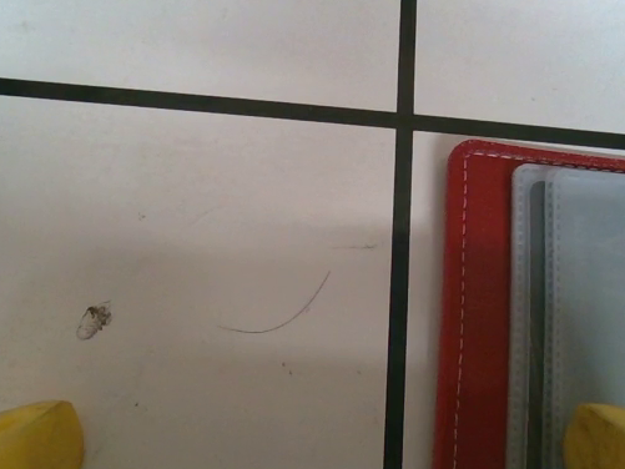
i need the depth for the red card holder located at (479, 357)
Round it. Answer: Close to 10 centimeters.
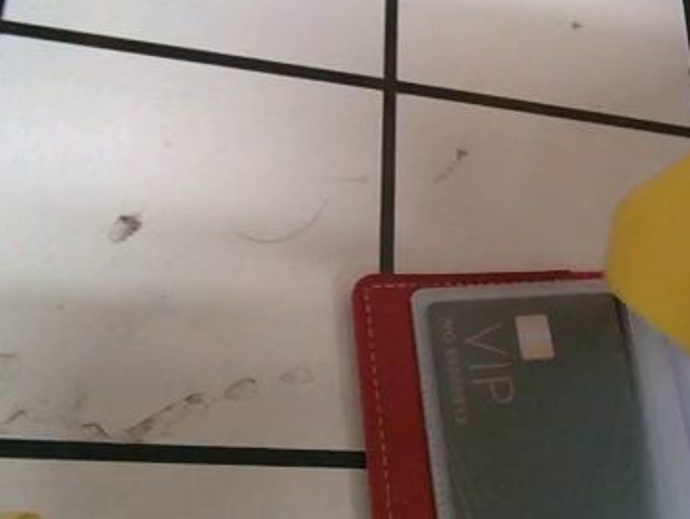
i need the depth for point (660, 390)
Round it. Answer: Close to 19 centimeters.
